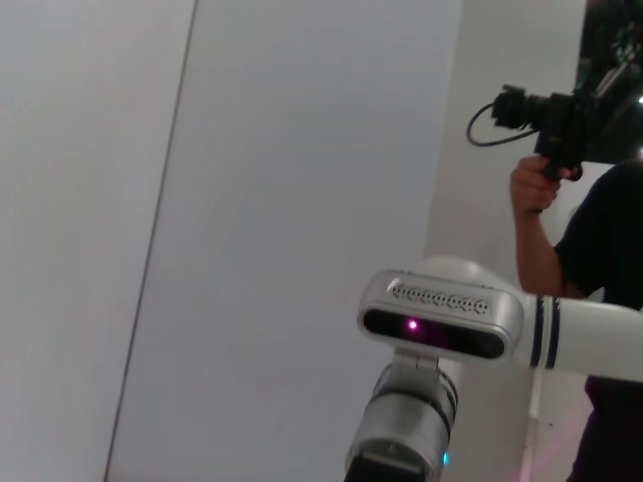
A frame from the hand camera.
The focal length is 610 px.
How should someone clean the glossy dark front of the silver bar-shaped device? Wipe it gently with a soft, dry cloth so it doesn't get scratched.
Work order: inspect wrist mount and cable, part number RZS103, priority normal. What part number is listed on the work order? RZS103
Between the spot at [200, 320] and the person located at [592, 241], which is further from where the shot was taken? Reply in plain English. Of the person located at [592, 241] and the spot at [200, 320], the one sitting further away is the person located at [592, 241].
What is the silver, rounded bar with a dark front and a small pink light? A camera
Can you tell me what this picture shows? A silver camera mounted on a robot arm is in front of pale panels, with a person in dark clothes holding a black device on the right.
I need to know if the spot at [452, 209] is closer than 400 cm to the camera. yes
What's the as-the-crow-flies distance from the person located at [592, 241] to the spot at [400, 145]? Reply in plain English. The Euclidean distance from the person located at [592, 241] to the spot at [400, 145] measures 39.7 cm.
